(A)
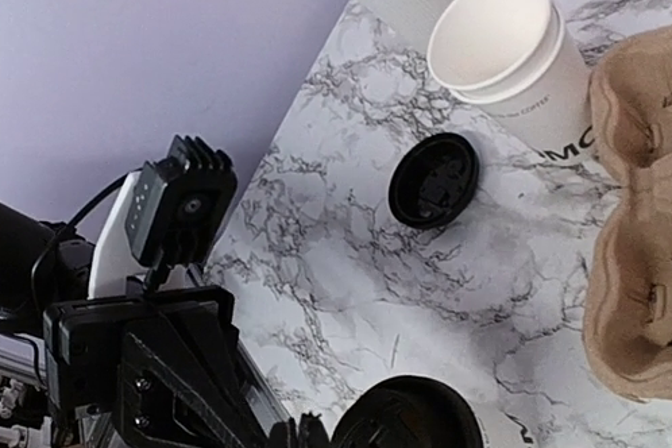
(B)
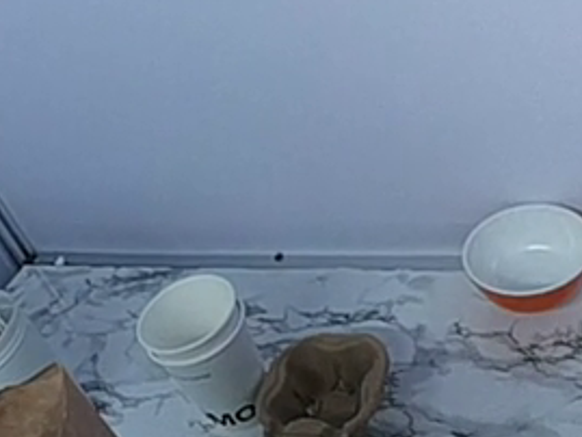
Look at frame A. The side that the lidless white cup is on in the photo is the right.
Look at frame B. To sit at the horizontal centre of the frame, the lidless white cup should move right.
